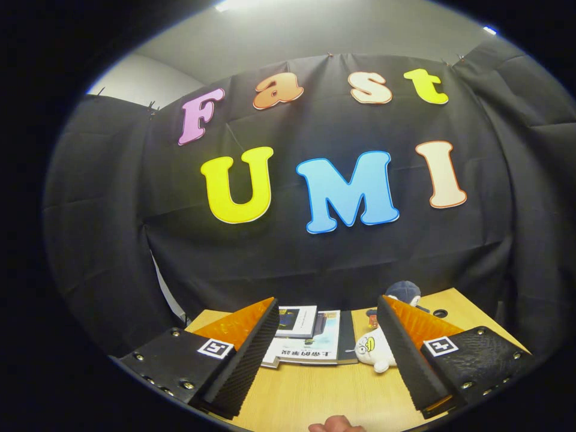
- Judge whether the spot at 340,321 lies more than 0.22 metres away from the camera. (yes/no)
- Yes
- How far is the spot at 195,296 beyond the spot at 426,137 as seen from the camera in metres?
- 0.315 metres
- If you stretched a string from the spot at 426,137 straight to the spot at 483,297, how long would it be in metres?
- 0.852 metres
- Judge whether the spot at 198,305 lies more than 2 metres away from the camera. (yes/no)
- No
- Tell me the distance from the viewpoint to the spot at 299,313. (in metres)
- 0.539 metres
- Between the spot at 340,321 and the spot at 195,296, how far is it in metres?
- 0.749 metres
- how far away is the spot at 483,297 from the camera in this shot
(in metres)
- 0.461 metres
